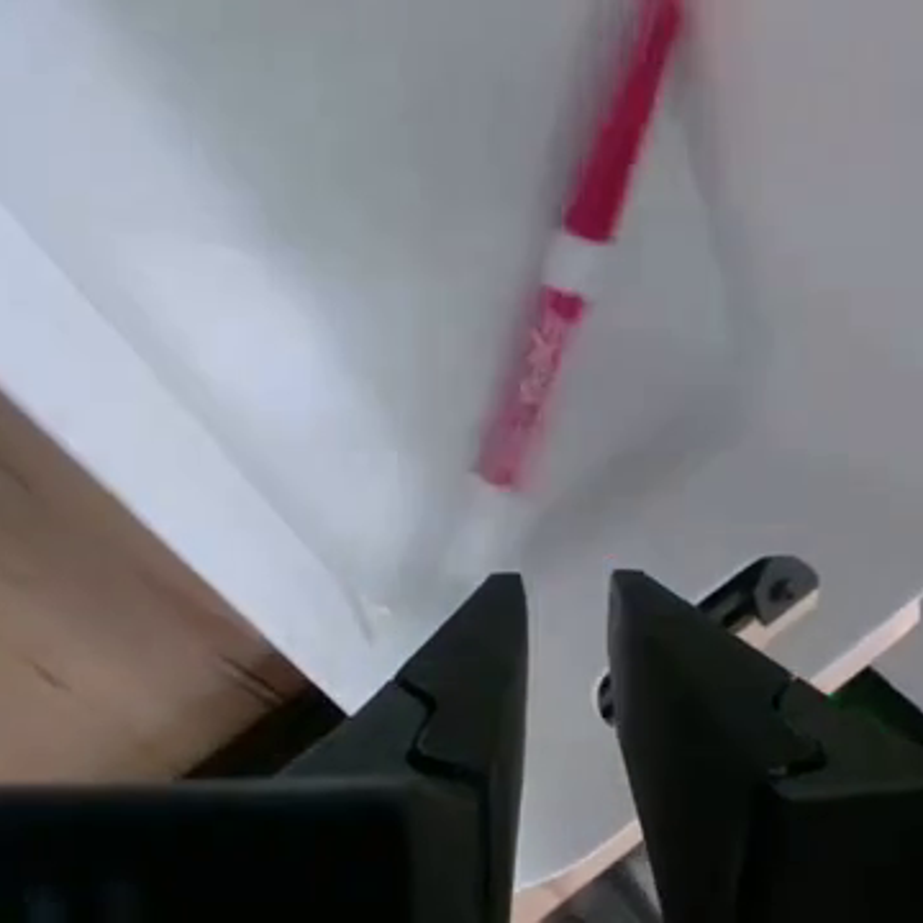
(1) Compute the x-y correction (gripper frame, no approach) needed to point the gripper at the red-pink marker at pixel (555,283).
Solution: Shift 0.3 cm to the right and 2.8 cm up.
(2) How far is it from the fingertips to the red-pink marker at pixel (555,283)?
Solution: Distance is 9.7 cm.
